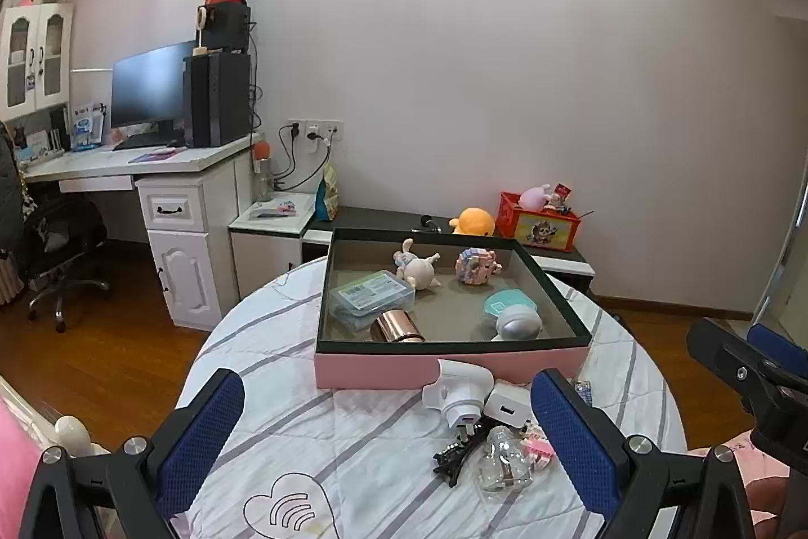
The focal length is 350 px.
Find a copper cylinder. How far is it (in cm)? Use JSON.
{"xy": [393, 326], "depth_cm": 33.3}
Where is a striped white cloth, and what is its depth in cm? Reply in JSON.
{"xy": [322, 521], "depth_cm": 19.6}
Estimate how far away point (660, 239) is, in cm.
152.0
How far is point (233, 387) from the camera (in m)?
0.10
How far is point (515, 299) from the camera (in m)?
0.40
